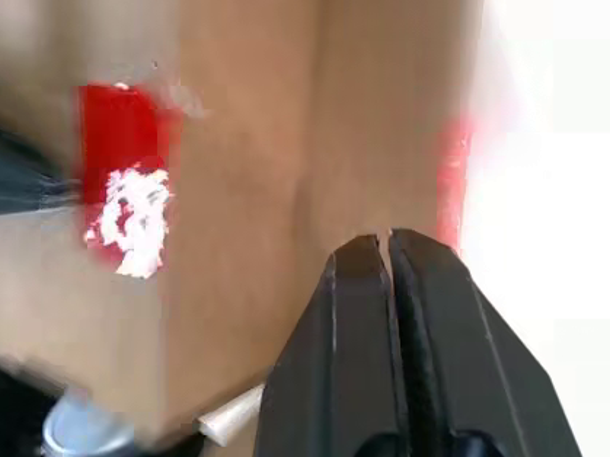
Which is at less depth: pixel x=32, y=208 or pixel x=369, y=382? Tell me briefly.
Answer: pixel x=369, y=382
